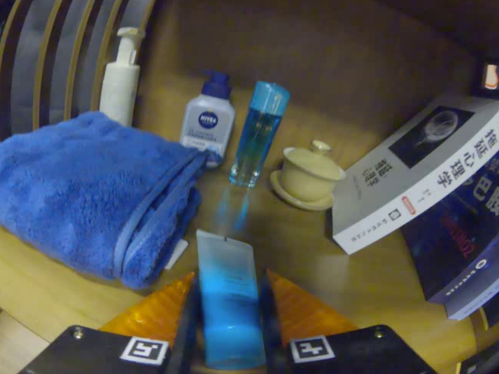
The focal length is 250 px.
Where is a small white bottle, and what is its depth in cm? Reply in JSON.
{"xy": [209, 114], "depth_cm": 27.5}
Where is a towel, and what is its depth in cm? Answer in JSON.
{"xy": [83, 183], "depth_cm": 13.4}
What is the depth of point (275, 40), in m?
0.28
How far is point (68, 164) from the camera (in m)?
0.14
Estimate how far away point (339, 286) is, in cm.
18.6
